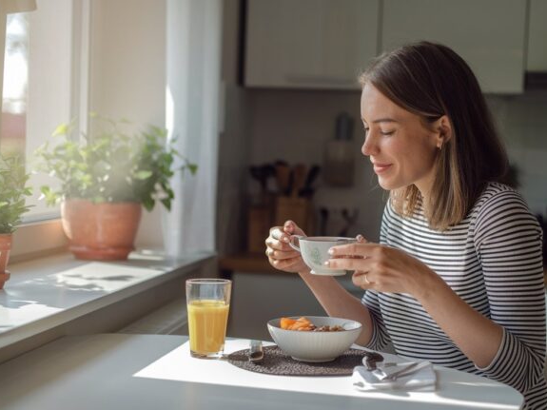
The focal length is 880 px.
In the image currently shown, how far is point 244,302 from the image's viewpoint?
120 inches

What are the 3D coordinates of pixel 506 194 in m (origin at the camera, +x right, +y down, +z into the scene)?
(0.40, -0.02, 1.52)

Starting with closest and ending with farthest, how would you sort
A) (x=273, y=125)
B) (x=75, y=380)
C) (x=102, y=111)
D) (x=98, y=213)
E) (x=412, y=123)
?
(x=75, y=380) < (x=412, y=123) < (x=98, y=213) < (x=102, y=111) < (x=273, y=125)

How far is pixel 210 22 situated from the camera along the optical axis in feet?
9.14

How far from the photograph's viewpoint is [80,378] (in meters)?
1.32

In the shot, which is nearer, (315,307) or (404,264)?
(404,264)

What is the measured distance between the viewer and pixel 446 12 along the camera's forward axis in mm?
3176

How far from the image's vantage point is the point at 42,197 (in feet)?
7.82

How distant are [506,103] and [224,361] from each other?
2.37 meters

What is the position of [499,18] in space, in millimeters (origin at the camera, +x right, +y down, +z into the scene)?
(813, -670, 3151)

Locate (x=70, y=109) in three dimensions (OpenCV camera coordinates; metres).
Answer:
(-0.59, -0.28, 2.60)

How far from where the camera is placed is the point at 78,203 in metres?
2.29

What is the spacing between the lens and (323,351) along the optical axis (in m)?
1.36

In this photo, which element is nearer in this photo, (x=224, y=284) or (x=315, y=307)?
(x=224, y=284)

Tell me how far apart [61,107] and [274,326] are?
1.39 metres

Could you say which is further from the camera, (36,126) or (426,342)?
(36,126)

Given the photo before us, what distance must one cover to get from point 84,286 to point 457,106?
851mm

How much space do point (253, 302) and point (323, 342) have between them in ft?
5.61

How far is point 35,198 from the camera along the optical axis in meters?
2.37

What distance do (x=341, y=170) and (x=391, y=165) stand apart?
6.40 ft

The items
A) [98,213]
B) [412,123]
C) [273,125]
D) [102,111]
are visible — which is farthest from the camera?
[273,125]

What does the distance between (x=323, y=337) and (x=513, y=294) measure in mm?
330

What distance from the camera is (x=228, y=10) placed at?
10.4 feet
